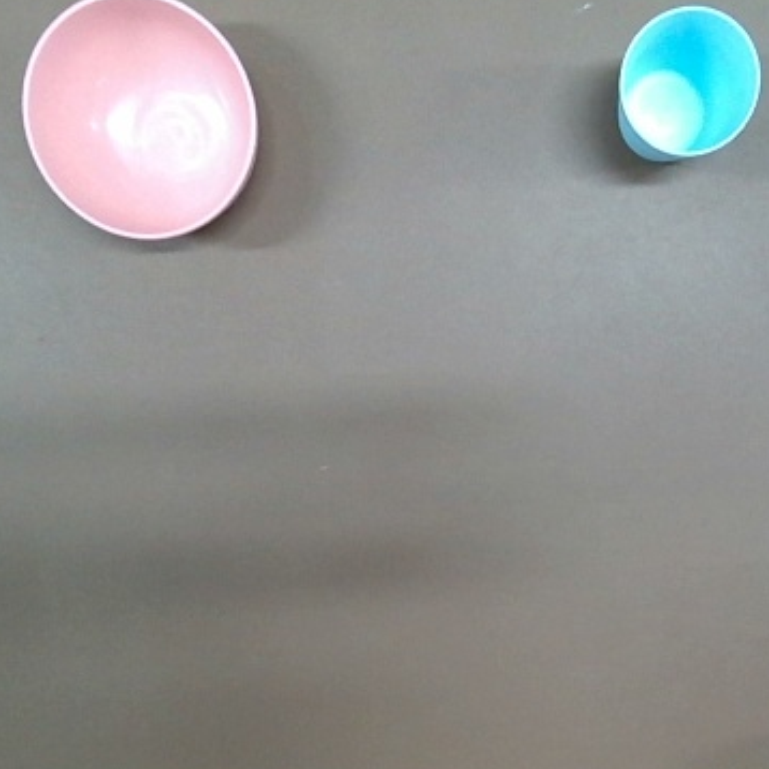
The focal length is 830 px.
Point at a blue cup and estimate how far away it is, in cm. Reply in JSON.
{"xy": [688, 74], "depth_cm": 50.6}
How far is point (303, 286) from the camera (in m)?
0.548
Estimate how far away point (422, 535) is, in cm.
58.5
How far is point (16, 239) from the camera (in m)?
0.541
